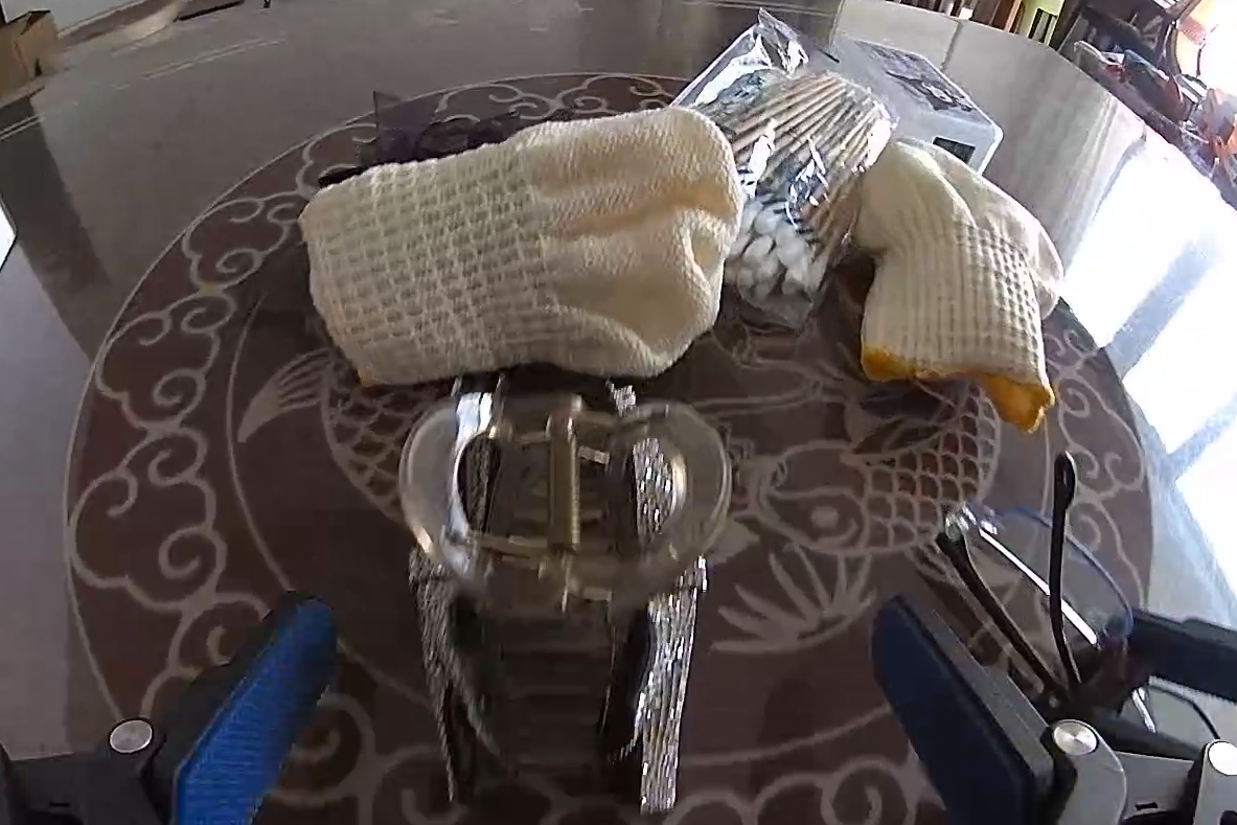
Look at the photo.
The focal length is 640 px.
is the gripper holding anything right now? no, its blue-padded jaws are open and don't seem to be gripping anything.
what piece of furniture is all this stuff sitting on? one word table
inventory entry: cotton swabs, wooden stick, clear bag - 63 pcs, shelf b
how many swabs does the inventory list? 63 pcs
How wide is the cream knitted work glove seen at <521, 245>, for grasping purposes? about 5 cm
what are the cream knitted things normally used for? they're work gloves, worn to protect your hands while handling things.
Tell me the distance from the camera to the cream knitted work glove seen at <521, 245>. about 13 cm
How far away from the viewer does the yellow cuff seen at <1021, 399> sit? about 15 cm
